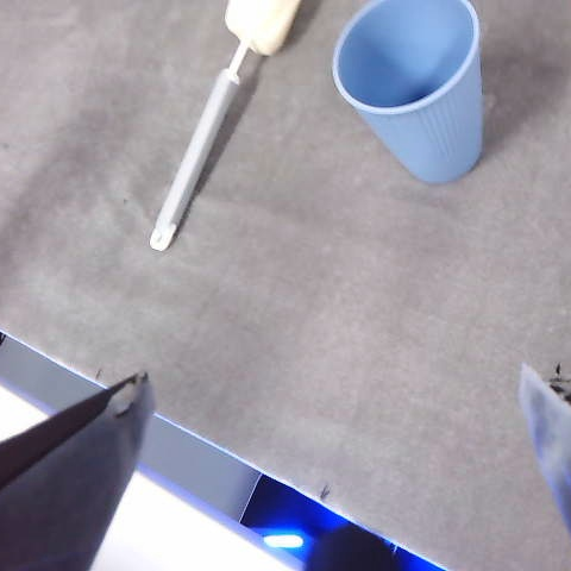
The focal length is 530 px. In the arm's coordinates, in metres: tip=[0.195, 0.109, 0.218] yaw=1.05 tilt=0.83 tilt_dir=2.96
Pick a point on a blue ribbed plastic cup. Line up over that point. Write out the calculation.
Blue ribbed plastic cup: at (406, 58)
Where the gripper would land: (462, 462)
Offset right in the image ≈ -0.007 m
Offset up in the image ≈ 0.241 m
Image right, in the arm's axes = (cos(yaw), sin(yaw)) = (cos(1.05), sin(1.05)) = (0.498, 0.867)
Image up, in the arm's axes = (-sin(yaw), cos(yaw)) = (-0.867, 0.498)
Move = offset right · image right + offset up · image up = -0.007 · (0.498, 0.867) + 0.241 · (-0.867, 0.498) = (-0.212, 0.114) m
Target = tip + move = (0.195, 0.109) + (-0.212, 0.114) = (-0.017, 0.223) m
Length of the move = √((-0.212)² + 0.114²) = 0.241 m
Lined up to begin with (within 0.02 m)? 0.241 ≥ 0.02, so no
